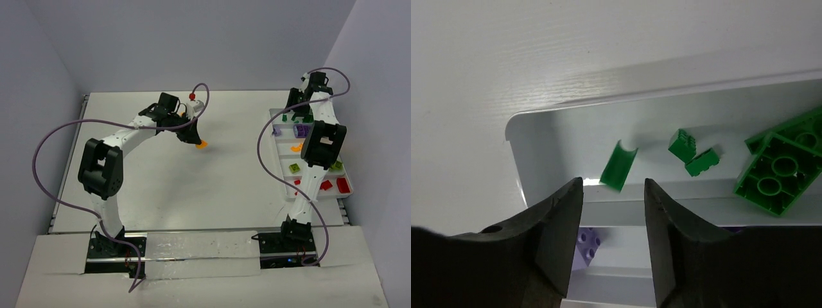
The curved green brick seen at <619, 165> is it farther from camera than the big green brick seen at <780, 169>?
yes

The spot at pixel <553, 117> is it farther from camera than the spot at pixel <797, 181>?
yes

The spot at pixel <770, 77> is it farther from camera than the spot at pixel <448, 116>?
no

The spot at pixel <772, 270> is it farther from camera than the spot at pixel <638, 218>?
no

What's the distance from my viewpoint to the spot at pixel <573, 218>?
roughly 12.8 cm

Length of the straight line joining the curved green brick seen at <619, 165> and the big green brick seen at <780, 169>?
roughly 10.5 cm

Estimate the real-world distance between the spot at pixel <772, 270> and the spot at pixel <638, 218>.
roughly 16.1 cm

